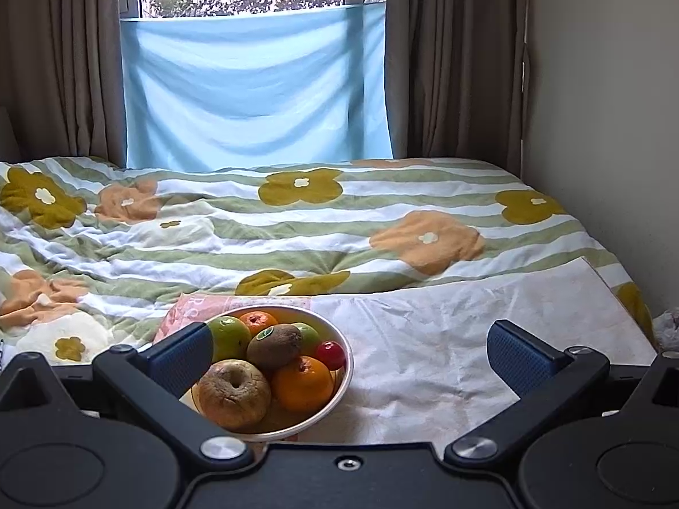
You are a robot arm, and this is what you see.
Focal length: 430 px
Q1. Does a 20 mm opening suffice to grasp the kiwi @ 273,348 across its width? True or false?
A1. False

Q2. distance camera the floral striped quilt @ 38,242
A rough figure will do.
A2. 972 mm

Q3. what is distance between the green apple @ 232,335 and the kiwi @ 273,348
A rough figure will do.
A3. 51 mm

